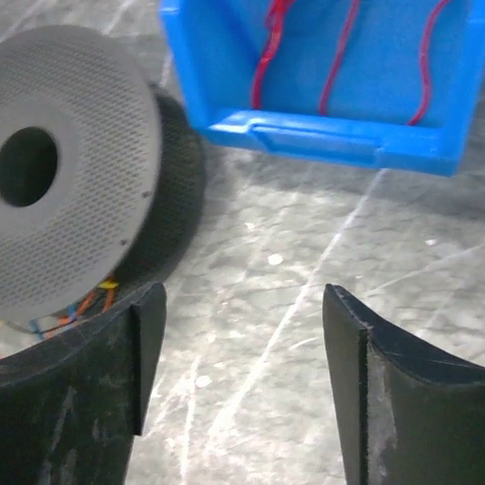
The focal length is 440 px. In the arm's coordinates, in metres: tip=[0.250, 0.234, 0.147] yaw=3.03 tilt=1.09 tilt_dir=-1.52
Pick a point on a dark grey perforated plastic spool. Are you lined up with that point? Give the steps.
Dark grey perforated plastic spool: at (15, 260)
Going straight down, the gripper lands at: (317, 311)
Error right in the image ≈ -0.175 m
Error up in the image ≈ 0.030 m
Image right, in the arm's axes = (cos(yaw), sin(yaw)) = (cos(3.03), sin(3.03)) = (-0.994, 0.111)
Image up, in the arm's axes = (-sin(yaw), cos(yaw)) = (-0.111, -0.994)
Move = error right × image right + error up × image up = -0.175 × (-0.994, 0.111) + 0.030 × (-0.111, -0.994) = (0.171, -0.049) m
Target = tip + move = (0.250, 0.234) + (0.171, -0.049) = (0.421, 0.185) m
Length of the move = √(0.171² + (-0.049)²) = 0.178 m
Lined up (within 0.02 m)? 0.178 ≥ 0.02, so no
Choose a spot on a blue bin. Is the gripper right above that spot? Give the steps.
Blue bin: at (364, 136)
Going straight down, the gripper lands at: (317, 311)
Error right in the image ≈ 0.037 m
Error up in the image ≈ 0.089 m
Image right, in the arm's axes = (cos(yaw), sin(yaw)) = (cos(3.03), sin(3.03)) = (-0.994, 0.111)
Image up, in the arm's axes = (-sin(yaw), cos(yaw)) = (-0.111, -0.994)
Move = error right × image right + error up × image up = 0.037 × (-0.994, 0.111) + 0.089 × (-0.111, -0.994) = (-0.047, -0.084) m
Target = tip + move = (0.250, 0.234) + (-0.047, -0.084) = (0.203, 0.150) m
Length of the move = √((-0.047)² + (-0.084)²) = 0.096 m
Lined up (within 0.02 m)? 0.096 ≥ 0.02, so no
